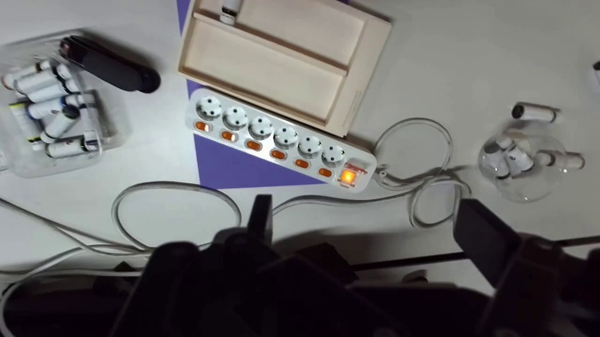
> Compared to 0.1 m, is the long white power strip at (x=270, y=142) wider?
No
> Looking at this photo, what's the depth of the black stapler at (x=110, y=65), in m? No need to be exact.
0.51 m
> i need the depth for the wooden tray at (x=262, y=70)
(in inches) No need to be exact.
22 in
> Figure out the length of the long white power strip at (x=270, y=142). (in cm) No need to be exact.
32 cm
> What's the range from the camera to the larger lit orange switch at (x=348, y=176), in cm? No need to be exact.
57 cm
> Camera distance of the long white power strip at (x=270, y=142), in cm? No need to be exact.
55 cm
